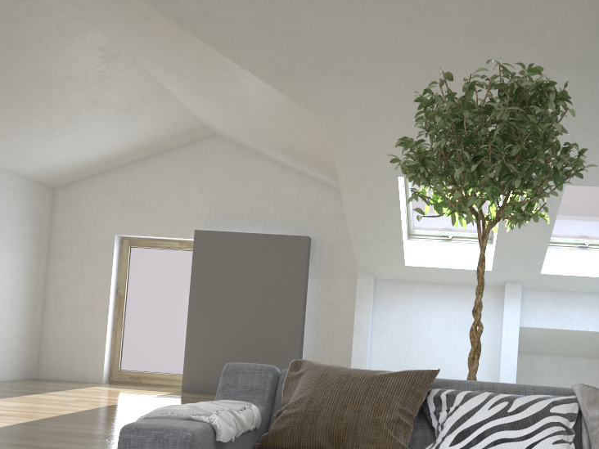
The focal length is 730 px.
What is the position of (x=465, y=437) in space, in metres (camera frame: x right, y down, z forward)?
(0.51, 0.66, 2.17)

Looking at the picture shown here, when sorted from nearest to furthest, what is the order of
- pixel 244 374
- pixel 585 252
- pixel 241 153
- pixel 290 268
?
1. pixel 244 374
2. pixel 585 252
3. pixel 290 268
4. pixel 241 153

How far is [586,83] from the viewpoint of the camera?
18.8ft

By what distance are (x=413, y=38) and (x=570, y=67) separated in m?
1.24

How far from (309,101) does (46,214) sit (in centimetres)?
597

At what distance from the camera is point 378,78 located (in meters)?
6.12

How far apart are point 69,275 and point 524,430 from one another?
9737 mm

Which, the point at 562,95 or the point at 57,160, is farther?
the point at 57,160

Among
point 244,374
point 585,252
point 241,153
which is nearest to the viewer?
point 244,374

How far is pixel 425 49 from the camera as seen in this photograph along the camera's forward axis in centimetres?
576

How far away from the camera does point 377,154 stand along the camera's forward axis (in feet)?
22.9

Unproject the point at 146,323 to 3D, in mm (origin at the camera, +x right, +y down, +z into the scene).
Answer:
(-2212, 1458, 10893)

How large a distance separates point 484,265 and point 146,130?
25.7 ft

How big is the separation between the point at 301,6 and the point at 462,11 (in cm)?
118

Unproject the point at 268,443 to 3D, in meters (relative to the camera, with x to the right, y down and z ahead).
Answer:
(-0.11, 0.72, 2.36)

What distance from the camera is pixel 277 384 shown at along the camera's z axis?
8.79 ft

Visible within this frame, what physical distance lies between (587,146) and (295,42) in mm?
2697

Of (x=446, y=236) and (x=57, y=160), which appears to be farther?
(x=57, y=160)

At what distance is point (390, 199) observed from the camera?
762cm

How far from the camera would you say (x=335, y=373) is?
247cm

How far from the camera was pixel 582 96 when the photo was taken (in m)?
5.86

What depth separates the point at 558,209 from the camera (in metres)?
7.25

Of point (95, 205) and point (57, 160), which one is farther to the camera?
point (95, 205)
